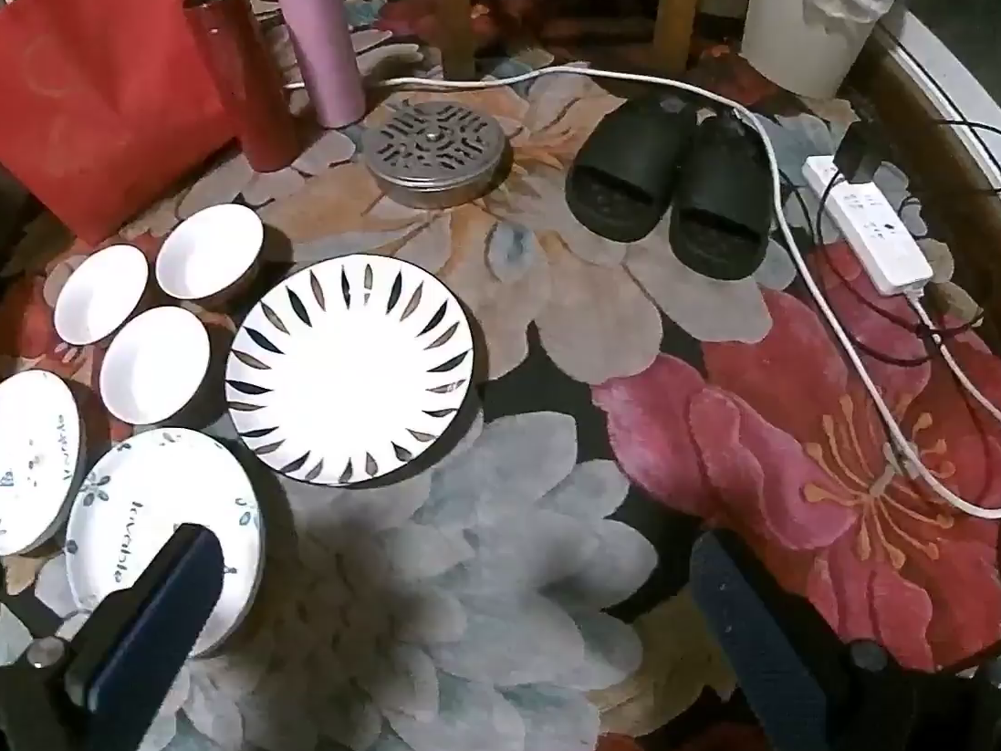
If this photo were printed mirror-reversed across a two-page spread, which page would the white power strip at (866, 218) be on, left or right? left
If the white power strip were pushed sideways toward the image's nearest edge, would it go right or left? right
